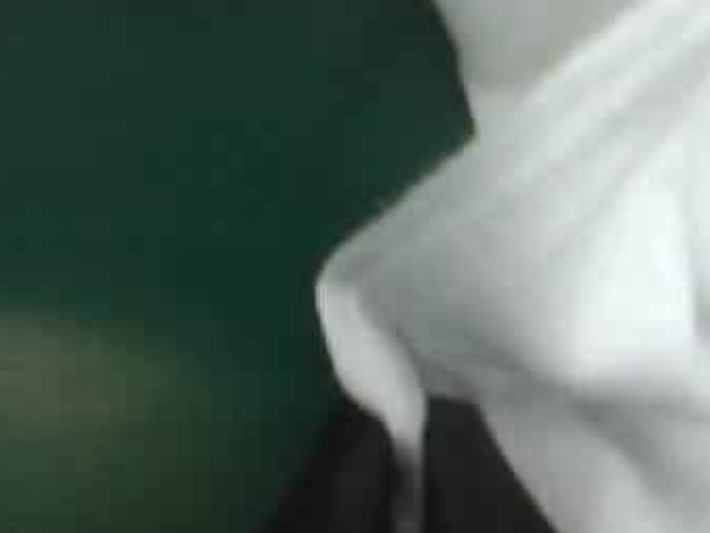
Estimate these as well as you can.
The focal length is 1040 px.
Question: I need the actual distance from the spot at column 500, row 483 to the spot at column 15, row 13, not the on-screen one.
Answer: 0.062 m.

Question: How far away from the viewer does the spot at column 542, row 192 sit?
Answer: 0.112 m.

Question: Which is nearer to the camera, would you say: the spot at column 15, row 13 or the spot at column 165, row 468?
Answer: The spot at column 15, row 13.

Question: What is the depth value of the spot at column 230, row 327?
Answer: 0.111 m.

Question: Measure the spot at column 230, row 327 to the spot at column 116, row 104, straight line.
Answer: 0.026 m.

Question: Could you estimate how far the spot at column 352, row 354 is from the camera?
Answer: 0.114 m.

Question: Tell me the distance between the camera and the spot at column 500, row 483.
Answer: 0.096 m.

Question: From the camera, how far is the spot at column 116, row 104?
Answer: 0.100 m.

